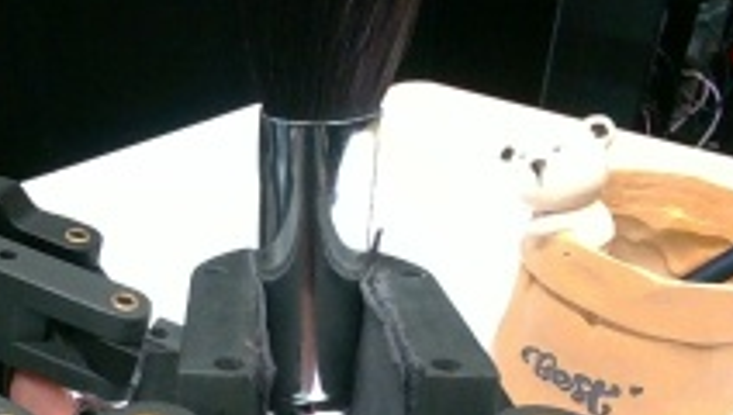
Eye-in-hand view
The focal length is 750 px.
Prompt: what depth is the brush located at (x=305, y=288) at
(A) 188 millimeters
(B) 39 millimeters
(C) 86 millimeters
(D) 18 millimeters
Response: (C)

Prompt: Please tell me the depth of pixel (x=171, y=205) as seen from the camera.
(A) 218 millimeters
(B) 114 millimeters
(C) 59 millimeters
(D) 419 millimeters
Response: (D)

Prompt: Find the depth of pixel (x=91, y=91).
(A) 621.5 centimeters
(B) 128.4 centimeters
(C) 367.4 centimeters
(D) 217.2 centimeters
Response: (B)

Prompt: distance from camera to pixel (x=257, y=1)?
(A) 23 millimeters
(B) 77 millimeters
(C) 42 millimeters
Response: (B)

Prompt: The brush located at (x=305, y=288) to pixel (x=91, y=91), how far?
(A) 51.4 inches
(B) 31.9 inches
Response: (A)

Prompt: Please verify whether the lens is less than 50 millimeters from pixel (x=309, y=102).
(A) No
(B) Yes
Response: (A)

